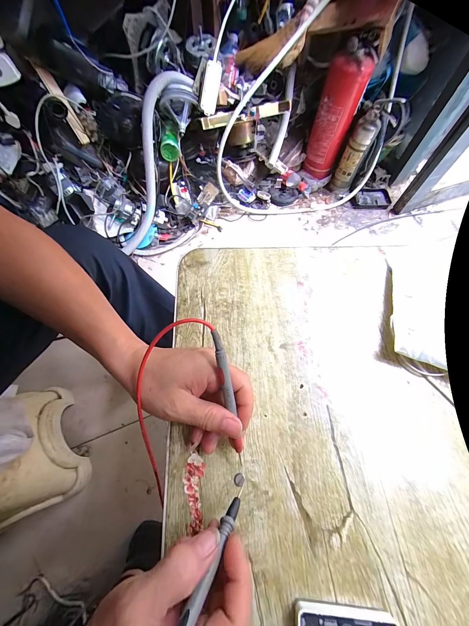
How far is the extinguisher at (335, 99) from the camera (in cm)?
93.5
